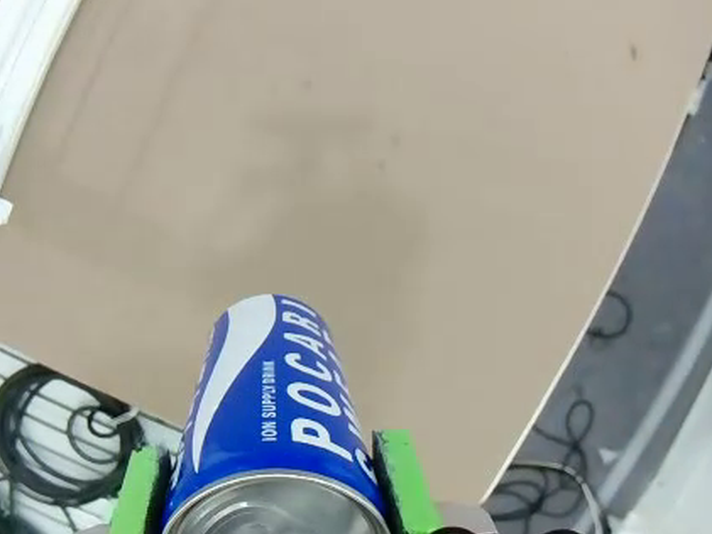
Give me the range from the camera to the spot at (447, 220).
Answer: 19.0 inches.
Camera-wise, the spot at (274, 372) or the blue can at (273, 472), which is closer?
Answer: The blue can at (273, 472).
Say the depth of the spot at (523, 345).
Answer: 20.1 inches.
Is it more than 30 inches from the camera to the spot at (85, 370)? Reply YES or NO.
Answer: NO.
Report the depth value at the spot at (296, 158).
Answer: 18.0 inches.
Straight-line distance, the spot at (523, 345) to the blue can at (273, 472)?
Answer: 17.1 inches.
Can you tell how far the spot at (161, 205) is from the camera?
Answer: 17.7 inches.
